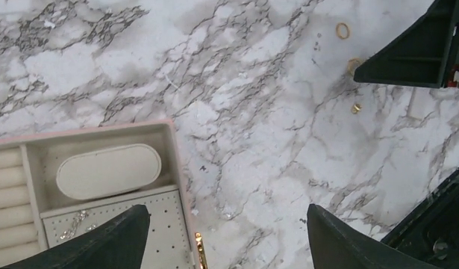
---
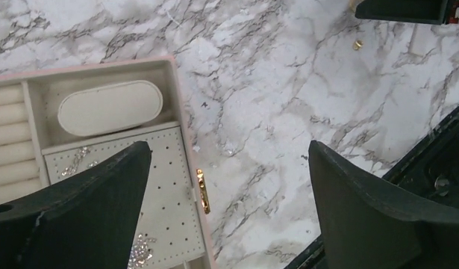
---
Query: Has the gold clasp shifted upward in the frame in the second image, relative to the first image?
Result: Yes
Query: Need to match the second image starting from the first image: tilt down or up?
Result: Down
